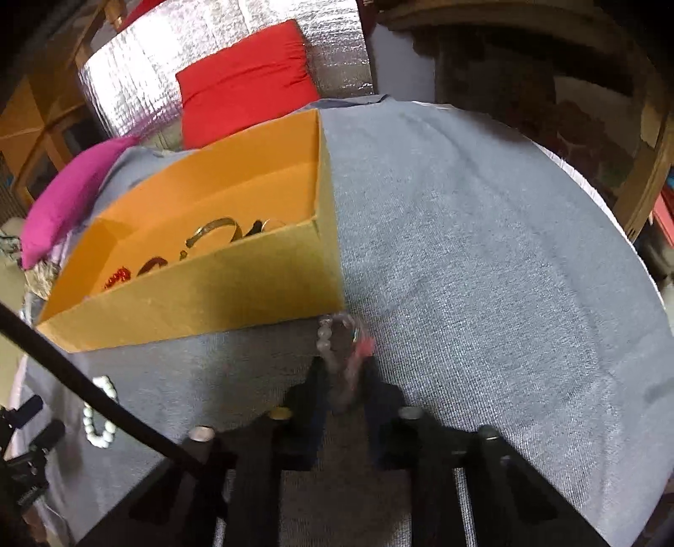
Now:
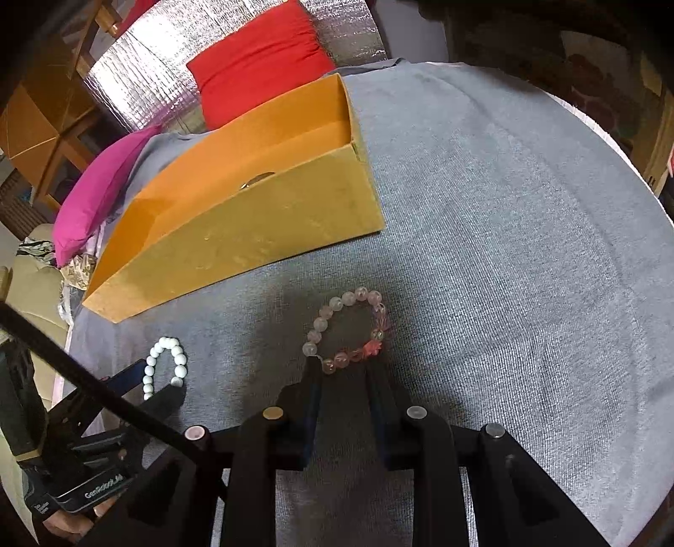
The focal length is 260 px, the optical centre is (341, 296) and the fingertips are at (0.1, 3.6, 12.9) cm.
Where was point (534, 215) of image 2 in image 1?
[515, 297]
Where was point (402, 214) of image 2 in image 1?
[366, 288]
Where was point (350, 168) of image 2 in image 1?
[307, 247]
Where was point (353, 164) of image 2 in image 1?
[311, 243]
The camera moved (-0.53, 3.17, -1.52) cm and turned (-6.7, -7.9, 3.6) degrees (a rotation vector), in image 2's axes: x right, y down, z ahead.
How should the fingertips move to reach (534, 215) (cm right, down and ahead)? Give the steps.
Same point in image 1: (515, 297)
Lens distortion: too large to triangulate
Depth: about 12.6 cm
Right of the camera: about 12.4 cm
Down from the camera: about -5.2 cm
From the fingertips = (right, down, depth) - fingertips = (12.4, -5.2, 12.6) - (0.1, 3.6, 12.9) = (12.3, -8.8, -0.3) cm
Between the fingers? no
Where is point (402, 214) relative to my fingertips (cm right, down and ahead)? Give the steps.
Same point in image 1: (366, 288)
Lens distortion: too large to triangulate
Depth: about 16.2 cm
Right of the camera: about 4.0 cm
Down from the camera: about -5.5 cm
From the fingertips = (right, down, depth) - fingertips = (4.0, -5.5, 16.2) - (0.1, 3.6, 12.9) = (3.9, -9.1, 3.3) cm
Between the fingers? no
